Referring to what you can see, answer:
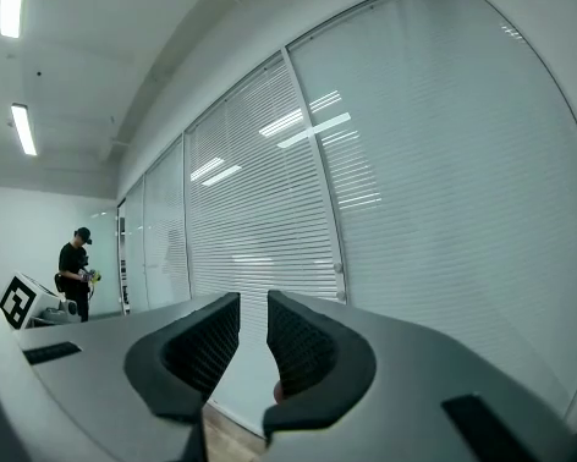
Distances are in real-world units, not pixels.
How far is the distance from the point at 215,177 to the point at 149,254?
140.2 centimetres

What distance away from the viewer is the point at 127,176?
2463 mm

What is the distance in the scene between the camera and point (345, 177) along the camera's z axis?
0.710 meters

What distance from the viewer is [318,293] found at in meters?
0.775

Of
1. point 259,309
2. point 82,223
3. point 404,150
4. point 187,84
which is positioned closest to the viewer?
point 404,150

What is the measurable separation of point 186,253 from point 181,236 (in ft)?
0.523

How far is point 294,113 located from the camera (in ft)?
2.650

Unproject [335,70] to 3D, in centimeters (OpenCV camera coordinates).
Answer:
(25.8, -73.6, 68.0)

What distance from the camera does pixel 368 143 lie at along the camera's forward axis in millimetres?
655

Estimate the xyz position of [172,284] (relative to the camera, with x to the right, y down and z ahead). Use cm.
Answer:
(-97.9, 50.0, 141.6)

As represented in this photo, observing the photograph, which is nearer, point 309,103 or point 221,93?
point 309,103

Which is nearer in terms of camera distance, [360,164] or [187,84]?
[360,164]

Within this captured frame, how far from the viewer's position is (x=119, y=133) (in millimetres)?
2275

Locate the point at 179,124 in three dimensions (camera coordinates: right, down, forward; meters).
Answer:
(-1.046, -1.029, 1.399)

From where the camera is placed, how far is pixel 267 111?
2.916 ft

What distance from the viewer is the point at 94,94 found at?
1.249 meters

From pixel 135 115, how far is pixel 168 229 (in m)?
2.441

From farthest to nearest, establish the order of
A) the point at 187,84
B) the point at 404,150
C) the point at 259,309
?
the point at 187,84 → the point at 259,309 → the point at 404,150

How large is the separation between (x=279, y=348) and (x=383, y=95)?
867mm

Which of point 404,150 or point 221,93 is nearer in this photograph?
point 404,150

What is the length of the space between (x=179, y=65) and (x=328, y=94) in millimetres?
2262

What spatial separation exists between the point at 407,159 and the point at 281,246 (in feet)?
2.027

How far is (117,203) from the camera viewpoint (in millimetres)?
2902
